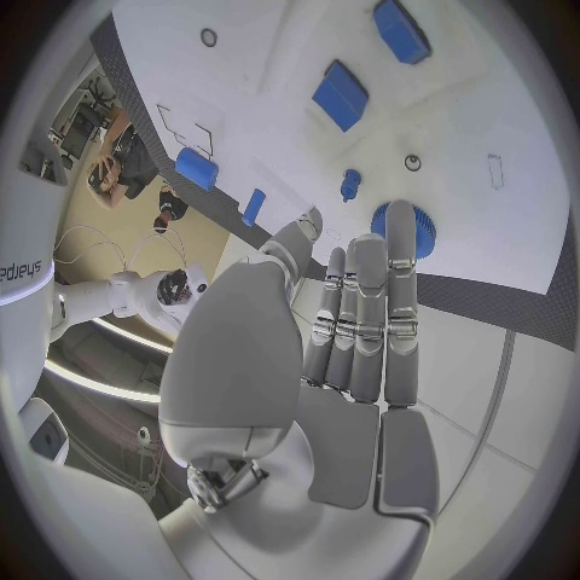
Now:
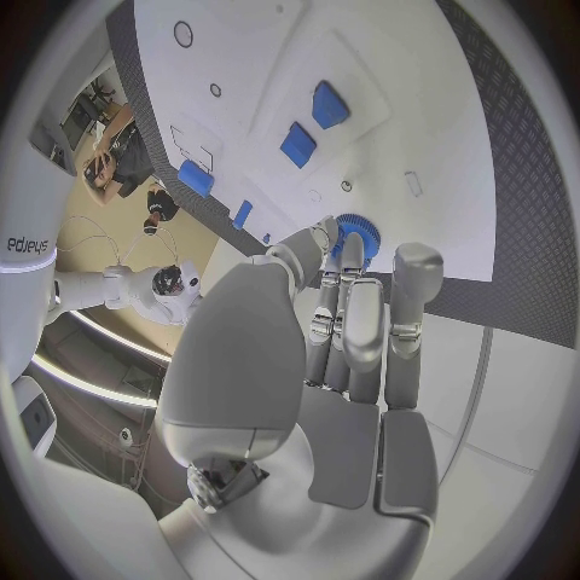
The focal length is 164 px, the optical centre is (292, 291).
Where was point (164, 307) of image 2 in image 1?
[171, 317]
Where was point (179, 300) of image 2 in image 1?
[186, 308]
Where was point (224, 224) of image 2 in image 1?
[233, 219]
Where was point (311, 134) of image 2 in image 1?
[361, 79]
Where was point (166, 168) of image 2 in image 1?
[166, 163]
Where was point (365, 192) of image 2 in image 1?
[429, 175]
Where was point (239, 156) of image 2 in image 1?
[247, 130]
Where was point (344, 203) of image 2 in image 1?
[396, 189]
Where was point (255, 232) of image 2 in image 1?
[270, 227]
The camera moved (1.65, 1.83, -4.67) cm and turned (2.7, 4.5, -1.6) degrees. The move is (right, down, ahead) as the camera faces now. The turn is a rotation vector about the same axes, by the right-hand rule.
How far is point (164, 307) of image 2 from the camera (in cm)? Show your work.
Match in image 1: (171, 317)
Lens distortion: too large to triangulate
Depth ≈ 29.4 cm
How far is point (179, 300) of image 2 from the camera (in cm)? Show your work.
Match in image 1: (186, 308)
Lens distortion: too large to triangulate
Depth ≈ 29.9 cm
